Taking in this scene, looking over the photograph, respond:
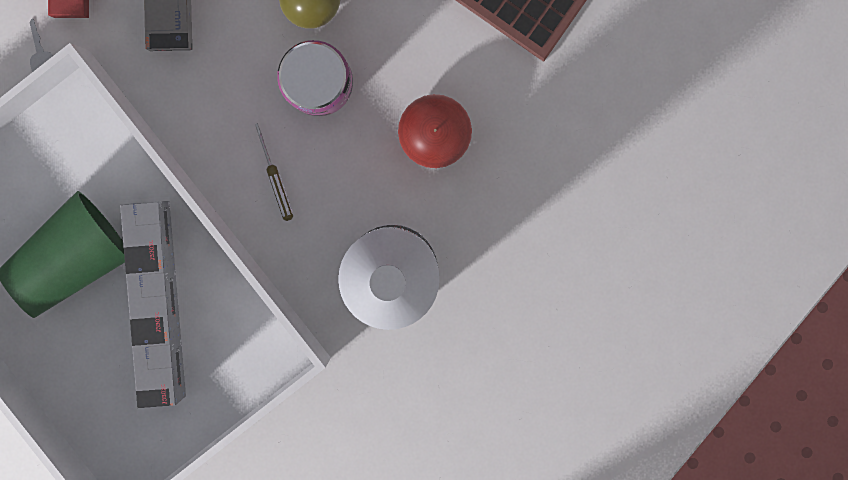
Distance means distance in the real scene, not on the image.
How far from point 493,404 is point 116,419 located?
368mm

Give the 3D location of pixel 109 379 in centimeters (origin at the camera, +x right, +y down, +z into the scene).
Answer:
(-30.7, 13.6, 215.6)

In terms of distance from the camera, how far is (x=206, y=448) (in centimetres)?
211.0

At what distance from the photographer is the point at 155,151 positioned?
80.14 inches

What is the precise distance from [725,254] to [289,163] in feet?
1.424

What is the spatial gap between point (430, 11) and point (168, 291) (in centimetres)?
37.3

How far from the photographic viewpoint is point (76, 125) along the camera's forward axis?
215.0 cm

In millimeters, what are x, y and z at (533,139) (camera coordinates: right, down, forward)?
(107, -98, 2153)

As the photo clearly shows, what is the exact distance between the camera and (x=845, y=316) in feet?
9.399

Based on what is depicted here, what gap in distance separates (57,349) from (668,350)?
596mm

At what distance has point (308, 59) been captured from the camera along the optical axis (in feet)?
6.625

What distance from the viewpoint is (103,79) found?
2.074 meters

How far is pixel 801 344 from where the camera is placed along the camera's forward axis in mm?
2866

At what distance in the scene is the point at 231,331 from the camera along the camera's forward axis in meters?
2.155
